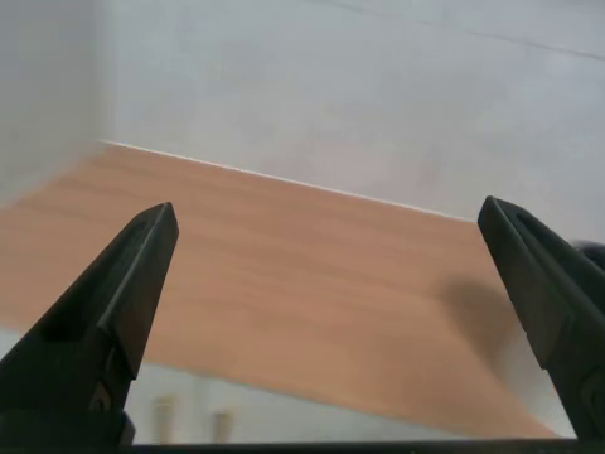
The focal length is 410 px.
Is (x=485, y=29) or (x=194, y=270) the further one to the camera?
(x=485, y=29)

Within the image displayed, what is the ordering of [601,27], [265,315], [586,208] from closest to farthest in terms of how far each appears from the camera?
1. [265,315]
2. [601,27]
3. [586,208]

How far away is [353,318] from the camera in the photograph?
0.598 m

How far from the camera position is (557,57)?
2.623 ft

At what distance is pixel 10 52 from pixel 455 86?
0.814m

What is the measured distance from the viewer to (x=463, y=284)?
737 millimetres

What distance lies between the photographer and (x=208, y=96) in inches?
35.98

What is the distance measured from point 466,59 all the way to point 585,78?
24.0 centimetres

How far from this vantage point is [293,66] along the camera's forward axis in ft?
2.822

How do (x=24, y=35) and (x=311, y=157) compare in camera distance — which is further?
(x=311, y=157)

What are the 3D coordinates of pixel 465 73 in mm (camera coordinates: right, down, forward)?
(330, -311, 831)

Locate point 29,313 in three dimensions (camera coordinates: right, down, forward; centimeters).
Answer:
(-33.8, 10.7, 49.4)

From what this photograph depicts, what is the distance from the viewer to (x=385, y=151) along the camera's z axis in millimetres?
937

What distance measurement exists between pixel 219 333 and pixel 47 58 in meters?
0.610

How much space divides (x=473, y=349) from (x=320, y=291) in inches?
9.37

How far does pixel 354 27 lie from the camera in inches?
31.87

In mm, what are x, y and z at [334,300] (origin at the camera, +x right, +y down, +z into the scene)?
(48, 114, 627)

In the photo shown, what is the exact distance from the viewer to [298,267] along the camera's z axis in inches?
26.84

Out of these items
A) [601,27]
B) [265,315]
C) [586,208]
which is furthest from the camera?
[586,208]

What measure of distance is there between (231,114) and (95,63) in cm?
30.6

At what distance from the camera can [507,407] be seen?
0.508 m

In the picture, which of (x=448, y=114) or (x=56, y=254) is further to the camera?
(x=448, y=114)

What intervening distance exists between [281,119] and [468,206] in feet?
1.610
